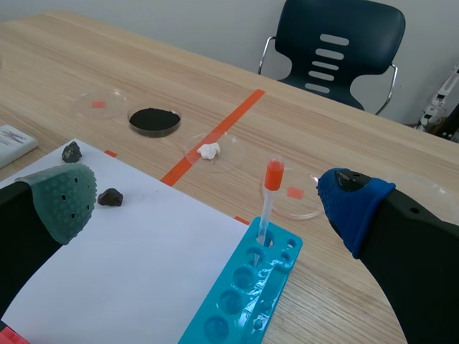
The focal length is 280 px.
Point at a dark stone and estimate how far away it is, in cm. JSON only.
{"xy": [110, 197], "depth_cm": 33.5}
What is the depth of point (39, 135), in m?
0.417
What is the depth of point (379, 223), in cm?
8.5
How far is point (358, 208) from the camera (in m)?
0.091
